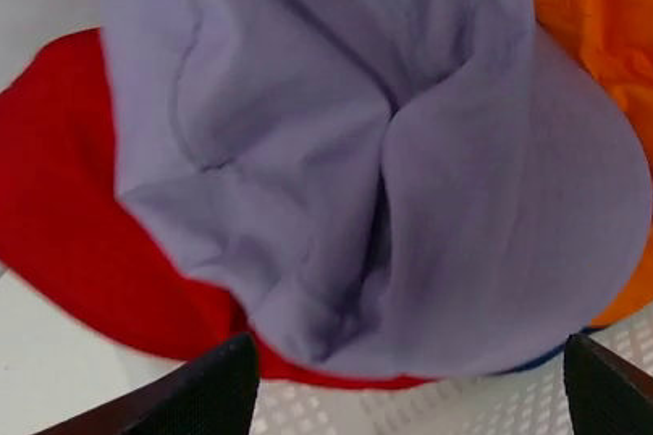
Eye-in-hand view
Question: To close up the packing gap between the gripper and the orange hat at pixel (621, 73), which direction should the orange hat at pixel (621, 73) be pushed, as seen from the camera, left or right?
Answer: left

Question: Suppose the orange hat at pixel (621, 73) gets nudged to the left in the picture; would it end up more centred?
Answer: yes

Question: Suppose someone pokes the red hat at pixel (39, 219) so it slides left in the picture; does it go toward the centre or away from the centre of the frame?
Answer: away from the centre

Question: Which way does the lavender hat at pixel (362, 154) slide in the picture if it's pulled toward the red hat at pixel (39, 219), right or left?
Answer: left

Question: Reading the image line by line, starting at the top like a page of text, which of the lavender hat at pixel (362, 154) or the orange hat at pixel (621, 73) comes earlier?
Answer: the orange hat

